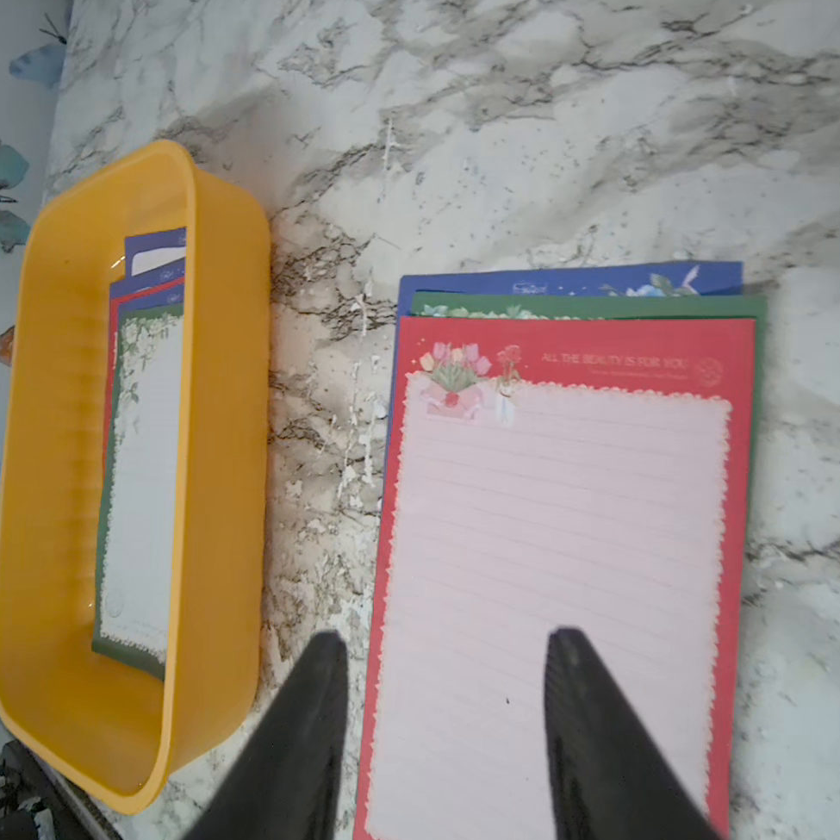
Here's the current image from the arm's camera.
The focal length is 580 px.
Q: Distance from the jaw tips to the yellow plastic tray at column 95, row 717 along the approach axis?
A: 175 millimeters.
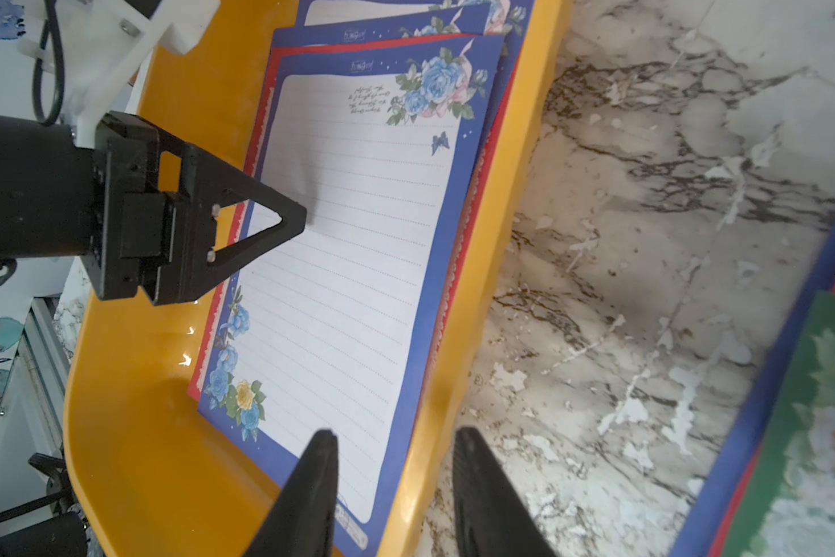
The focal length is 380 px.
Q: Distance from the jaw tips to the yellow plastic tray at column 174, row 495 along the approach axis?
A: 80 millimeters.
